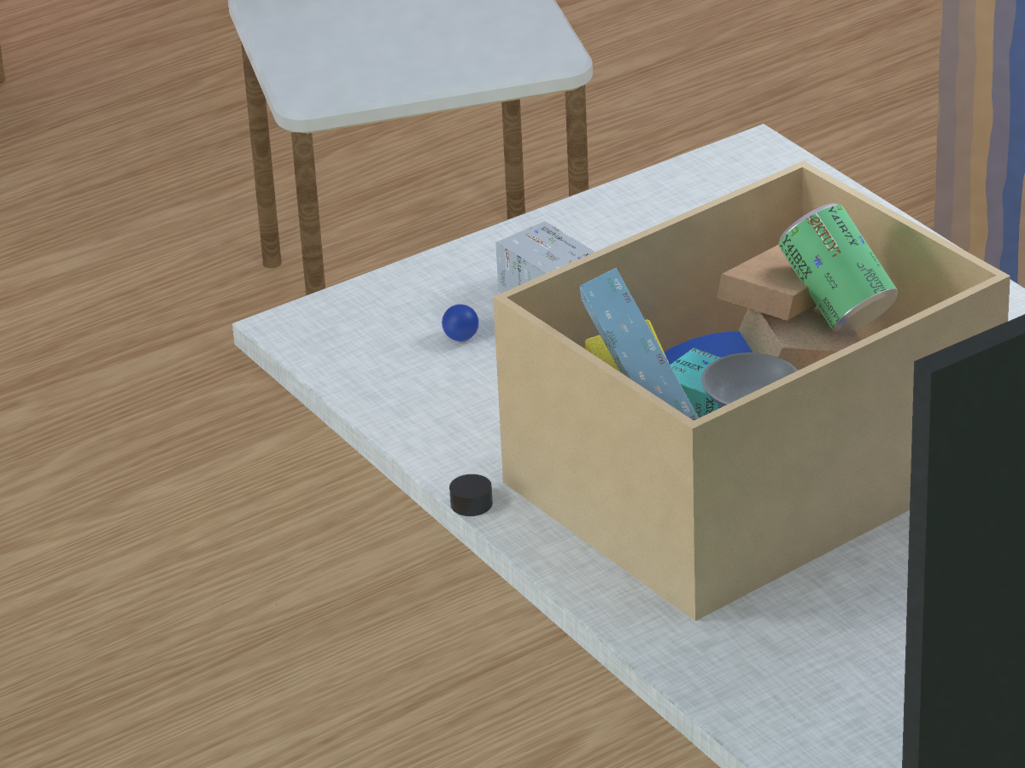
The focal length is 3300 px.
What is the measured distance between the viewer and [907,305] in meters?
3.318

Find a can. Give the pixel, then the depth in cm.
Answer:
[838, 268], 319.2 cm

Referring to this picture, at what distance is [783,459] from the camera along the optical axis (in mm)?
3088

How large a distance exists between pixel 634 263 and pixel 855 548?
0.361m

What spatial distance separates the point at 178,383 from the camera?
4686mm

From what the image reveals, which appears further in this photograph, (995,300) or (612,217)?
(612,217)

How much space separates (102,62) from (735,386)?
256.4 centimetres

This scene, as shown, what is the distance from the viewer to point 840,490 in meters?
3.161

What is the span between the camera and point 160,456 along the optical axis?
14.873 feet

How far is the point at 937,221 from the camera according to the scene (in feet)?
15.476

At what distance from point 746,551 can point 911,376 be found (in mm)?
235

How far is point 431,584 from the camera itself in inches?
167.88

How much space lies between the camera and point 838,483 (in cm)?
315.5

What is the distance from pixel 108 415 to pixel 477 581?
66.9 centimetres

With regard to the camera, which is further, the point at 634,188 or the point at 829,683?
the point at 634,188

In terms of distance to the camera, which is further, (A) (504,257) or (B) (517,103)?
(B) (517,103)

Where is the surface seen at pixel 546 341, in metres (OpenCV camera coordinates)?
(0.032, -0.040, 3.141)

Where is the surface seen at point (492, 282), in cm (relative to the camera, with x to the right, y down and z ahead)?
(-2.2, -11.3, 363.3)
